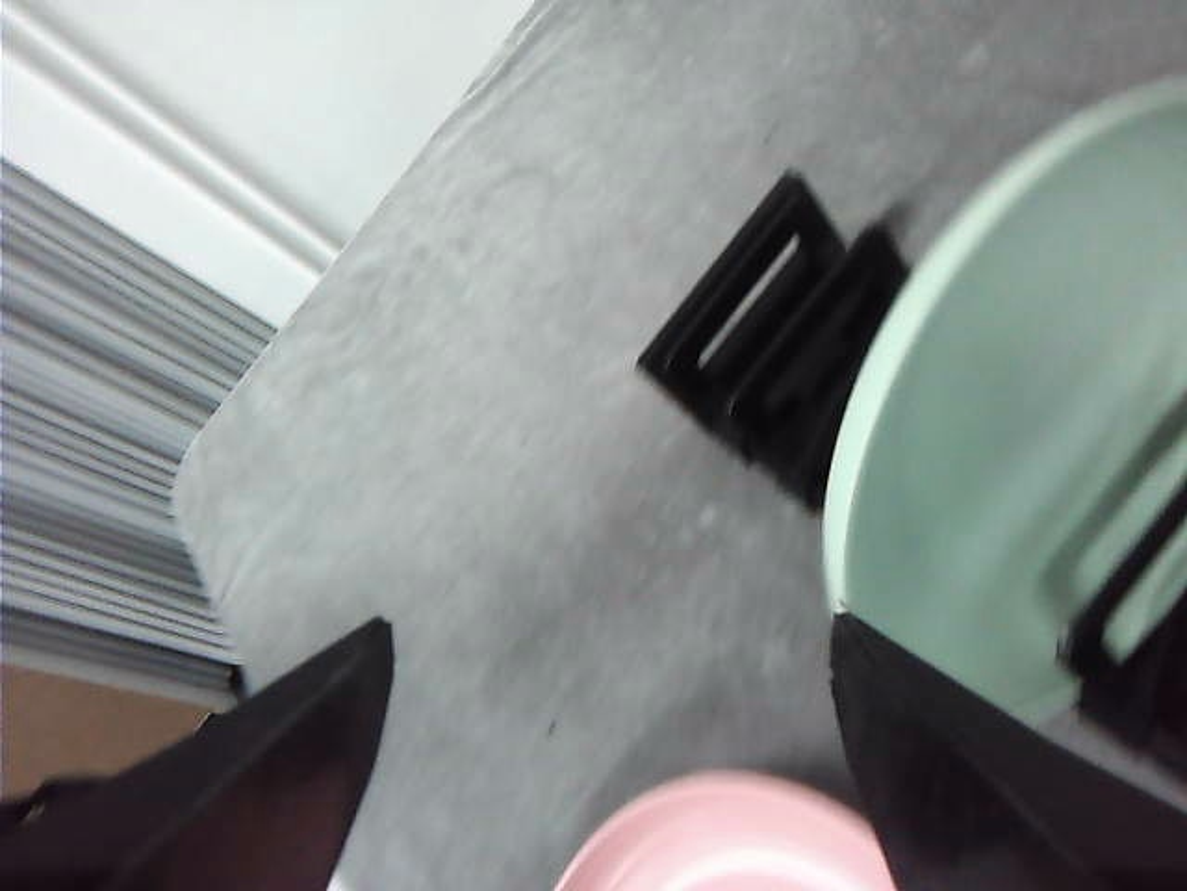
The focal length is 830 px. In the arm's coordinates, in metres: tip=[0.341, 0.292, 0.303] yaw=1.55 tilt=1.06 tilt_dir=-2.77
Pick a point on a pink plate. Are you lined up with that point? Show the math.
Pink plate: pixel (724, 830)
Going straight down, the gripper lands at: (1014, 850)
Gap right in the image: about -0.110 m
Gap up in the image: about 0.012 m
Image right, in the arm's axes = (cos(yaw), sin(yaw)) = (cos(1.55), sin(1.55)) = (0.021, 1.000)
Image up, in the arm's axes = (-sin(yaw), cos(yaw)) = (-1.000, 0.021)
Move = gap right * image right + gap up * image up = -0.110 * (0.021, 1.000) + 0.012 * (-1.000, 0.021) = (-0.014, -0.110) m
Target = tip + move = (0.341, 0.292) + (-0.014, -0.110) = (0.327, 0.182) m
Distance to move = sqrt((-0.014)^2 + (-0.110)^2) = 0.111 m
Lined up (within 0.02 m)? 0.111 >= 0.02, so no
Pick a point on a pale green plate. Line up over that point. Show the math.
Pale green plate: pixel (1011, 444)
Going straight down, the gripper lands at: (1014, 850)
Gap right in the image: about 0.046 m
Gap up in the image: about 0.104 m
Image right, in the arm's axes = (cos(yaw), sin(yaw)) = (cos(1.55), sin(1.55)) = (0.021, 1.000)
Image up, in the arm's axes = (-sin(yaw), cos(yaw)) = (-1.000, 0.021)
Move = gap right * image right + gap up * image up = 0.046 * (0.021, 1.000) + 0.104 * (-1.000, 0.021) = (-0.103, 0.048) m
Target = tip + move = (0.341, 0.292) + (-0.103, 0.048) = (0.238, 0.340) m
Distance to move = sqrt((-0.103)^2 + 0.048^2) = 0.114 m
Already lined up (within 0.02 m)? 0.114 >= 0.02, so no
